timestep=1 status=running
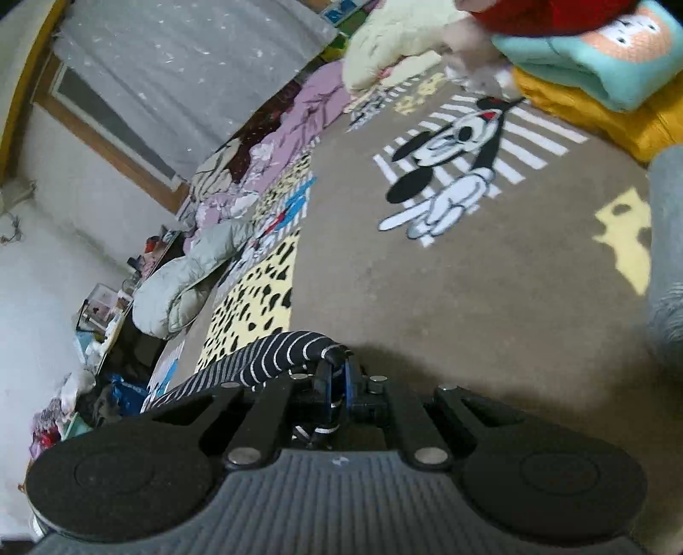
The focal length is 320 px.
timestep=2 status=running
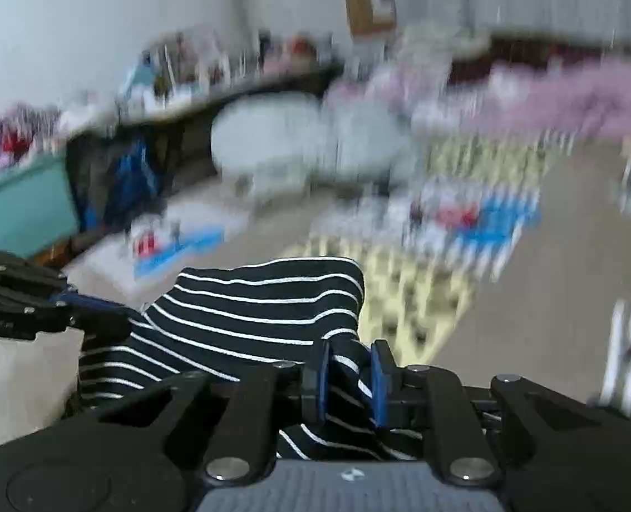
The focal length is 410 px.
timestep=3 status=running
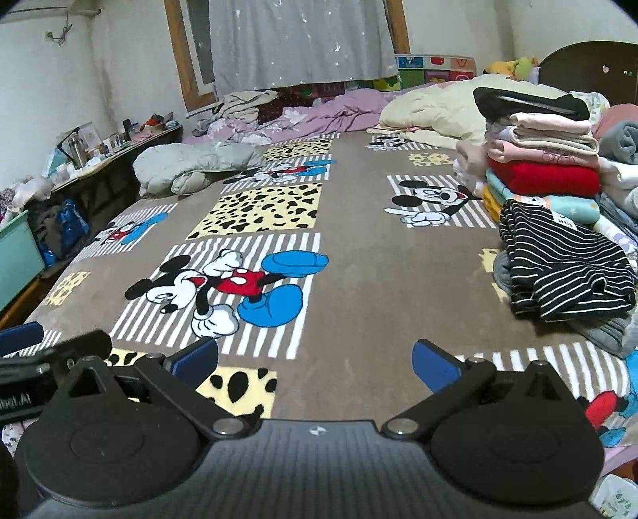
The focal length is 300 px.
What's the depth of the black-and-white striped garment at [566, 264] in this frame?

approx. 0.266 m

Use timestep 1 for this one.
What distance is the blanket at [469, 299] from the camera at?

approx. 0.196 m

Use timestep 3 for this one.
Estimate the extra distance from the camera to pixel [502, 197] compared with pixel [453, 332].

approx. 0.127 m

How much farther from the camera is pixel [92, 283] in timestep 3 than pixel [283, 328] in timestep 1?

0.194 m

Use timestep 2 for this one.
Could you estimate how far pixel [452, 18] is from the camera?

approx. 1.315 m

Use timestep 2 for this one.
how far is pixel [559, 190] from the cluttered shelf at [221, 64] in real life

approx. 1.680 m

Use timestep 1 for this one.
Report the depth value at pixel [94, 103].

approx. 1.271 m

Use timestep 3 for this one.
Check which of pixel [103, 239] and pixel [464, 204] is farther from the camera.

pixel [103, 239]

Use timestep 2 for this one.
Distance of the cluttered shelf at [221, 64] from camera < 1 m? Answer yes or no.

no

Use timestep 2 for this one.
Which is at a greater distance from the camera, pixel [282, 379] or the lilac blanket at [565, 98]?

the lilac blanket at [565, 98]

